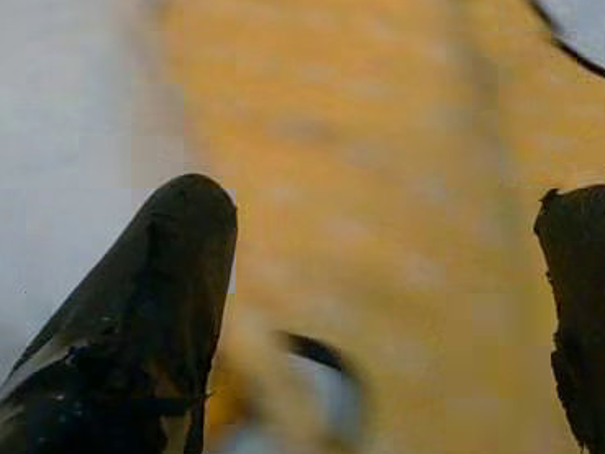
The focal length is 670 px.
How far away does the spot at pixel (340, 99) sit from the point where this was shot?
24.3 cm
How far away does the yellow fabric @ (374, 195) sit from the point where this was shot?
22.6 cm
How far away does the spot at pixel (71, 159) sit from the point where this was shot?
33.8 cm
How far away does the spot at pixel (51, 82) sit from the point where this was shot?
37.6 cm
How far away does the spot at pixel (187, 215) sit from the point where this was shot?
9.2 cm
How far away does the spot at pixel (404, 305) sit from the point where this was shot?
21.6 cm
